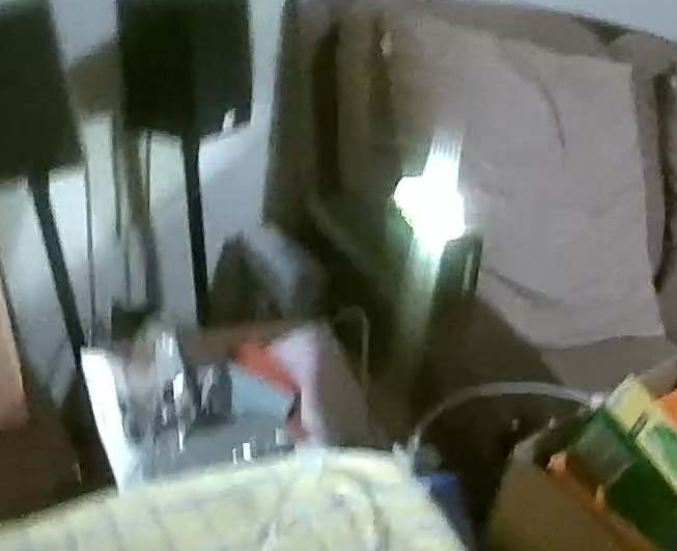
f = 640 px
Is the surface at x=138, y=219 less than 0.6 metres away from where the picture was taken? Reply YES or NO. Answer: NO
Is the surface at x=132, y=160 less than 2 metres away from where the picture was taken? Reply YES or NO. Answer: YES
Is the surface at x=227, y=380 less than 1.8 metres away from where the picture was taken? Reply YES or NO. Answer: YES
